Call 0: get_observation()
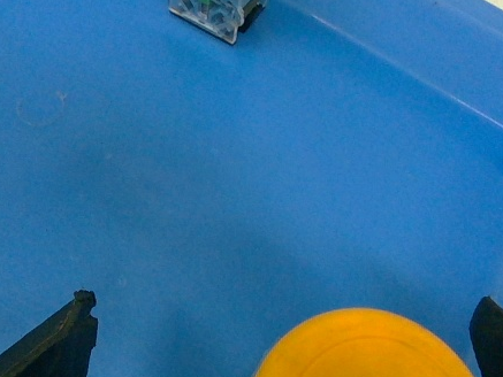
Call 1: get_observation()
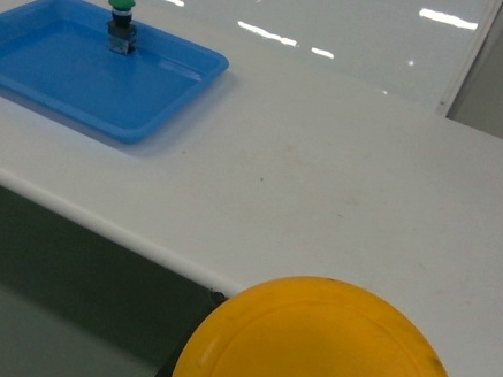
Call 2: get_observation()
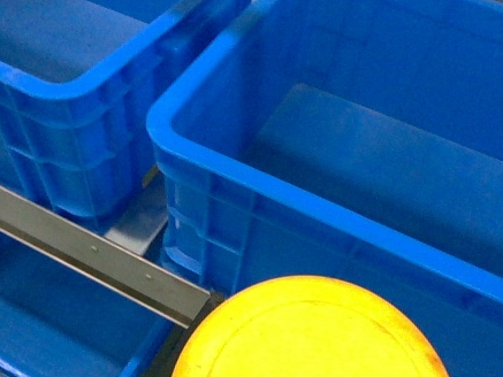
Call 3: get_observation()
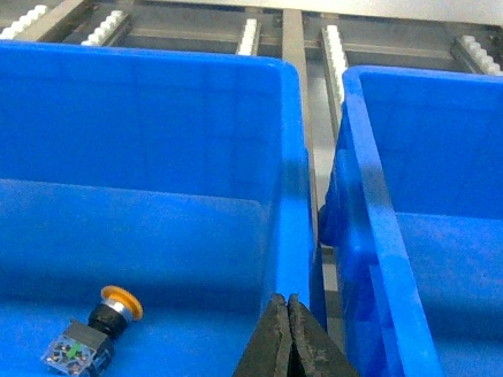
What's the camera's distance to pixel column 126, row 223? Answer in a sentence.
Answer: Pixel column 126, row 223 lies at roughly 47.3 cm from the camera.
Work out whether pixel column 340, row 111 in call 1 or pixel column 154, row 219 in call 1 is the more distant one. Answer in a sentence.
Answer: Comparing pixel column 154, row 219 in call 1 and pixel column 340, row 111 in call 1, the more distant object is pixel column 340, row 111 in call 1.
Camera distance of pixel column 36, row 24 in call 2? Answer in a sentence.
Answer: Measured from the camera, pixel column 36, row 24 in call 2 is 60.0 cm away.
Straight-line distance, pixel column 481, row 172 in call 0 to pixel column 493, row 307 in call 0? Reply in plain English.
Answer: Straight-line distance, pixel column 481, row 172 in call 0 to pixel column 493, row 307 in call 0: 10.6 cm.
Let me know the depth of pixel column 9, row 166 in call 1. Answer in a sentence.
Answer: The distance between the camera and pixel column 9, row 166 in call 1 comes out to 48.9 cm.
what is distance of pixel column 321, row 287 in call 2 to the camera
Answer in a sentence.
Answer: The camera is separated from pixel column 321, row 287 in call 2 by 7.1 cm.
